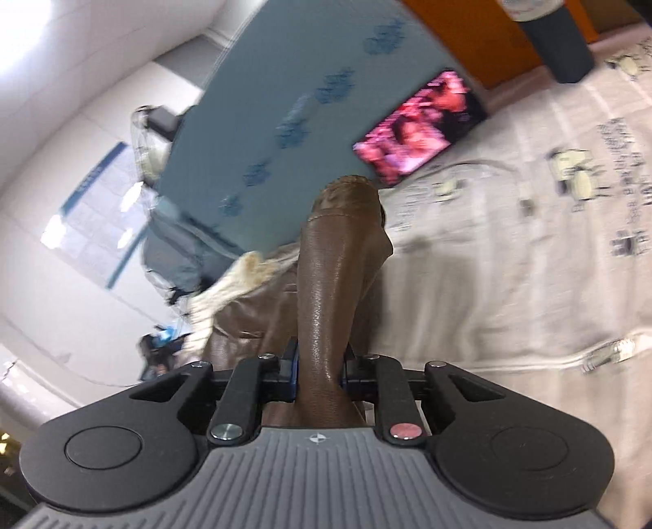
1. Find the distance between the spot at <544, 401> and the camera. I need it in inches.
3.9 inches
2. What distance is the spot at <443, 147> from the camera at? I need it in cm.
31.7 centimeters
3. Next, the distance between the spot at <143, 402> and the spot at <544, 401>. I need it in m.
0.154 meters
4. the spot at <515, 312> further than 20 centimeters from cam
No
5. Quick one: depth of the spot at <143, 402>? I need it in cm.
6.0 centimeters
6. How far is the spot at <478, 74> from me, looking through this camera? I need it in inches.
11.3 inches
